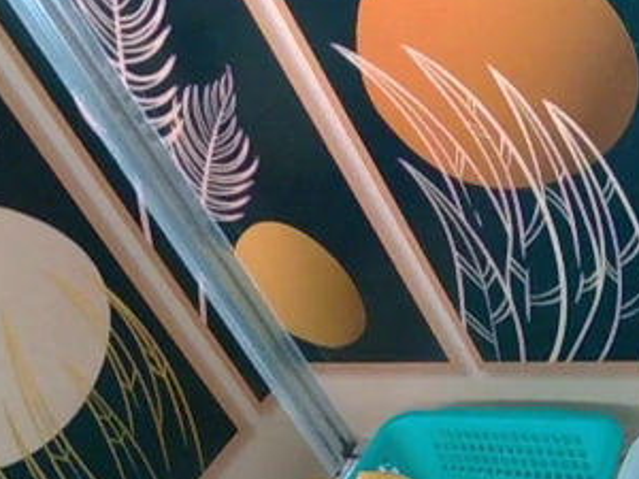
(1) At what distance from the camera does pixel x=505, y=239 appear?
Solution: 29.3 inches
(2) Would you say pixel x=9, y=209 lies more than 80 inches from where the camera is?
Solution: No
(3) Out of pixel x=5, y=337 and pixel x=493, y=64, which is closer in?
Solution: Pixel x=493, y=64
